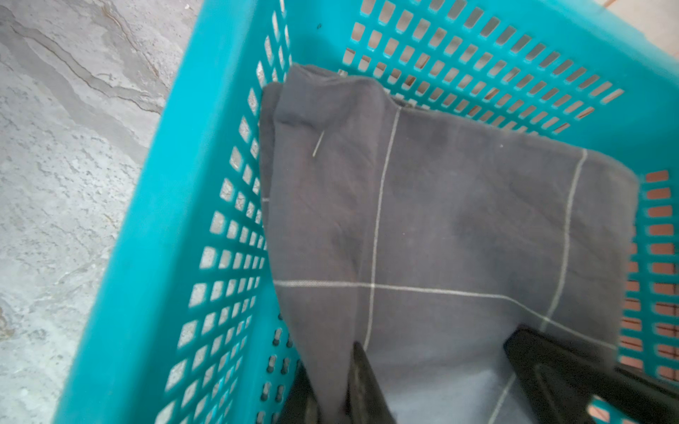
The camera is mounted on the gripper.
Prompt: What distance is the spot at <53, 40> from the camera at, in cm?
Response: 14.7 centimeters or so.

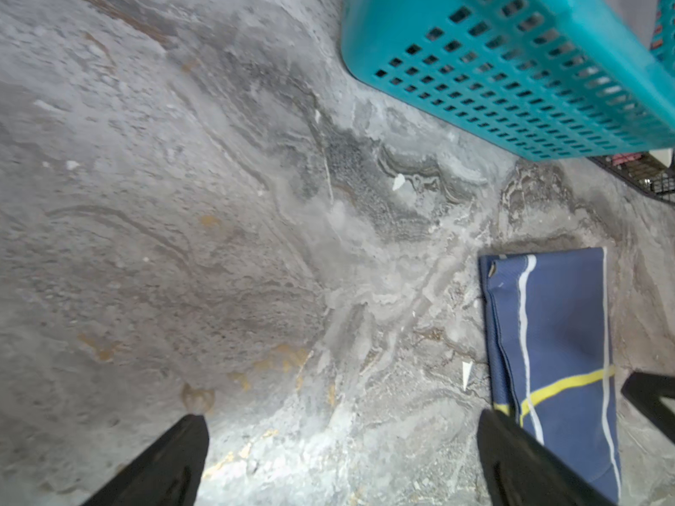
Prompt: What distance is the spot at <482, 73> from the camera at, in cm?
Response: 13.4 centimeters or so.

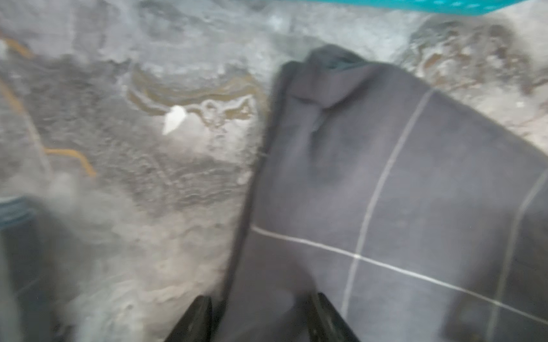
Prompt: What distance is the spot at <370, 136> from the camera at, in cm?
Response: 10.3 centimeters or so.

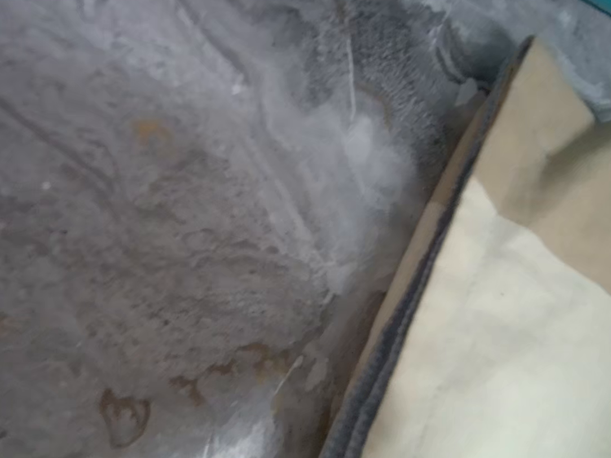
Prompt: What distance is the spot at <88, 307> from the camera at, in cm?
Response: 9.8 centimeters or so.

